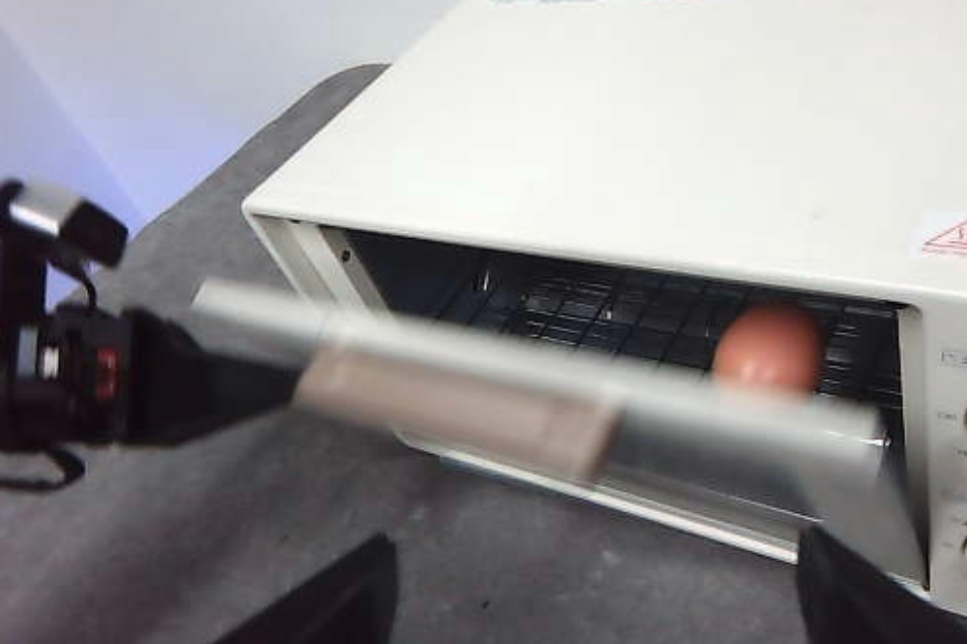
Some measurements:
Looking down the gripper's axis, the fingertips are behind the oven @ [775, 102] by 0.239 m.
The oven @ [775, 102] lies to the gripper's right.
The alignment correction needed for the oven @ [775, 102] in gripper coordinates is 0.068 m right and 0.039 m up.
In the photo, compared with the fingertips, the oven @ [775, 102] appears higher.
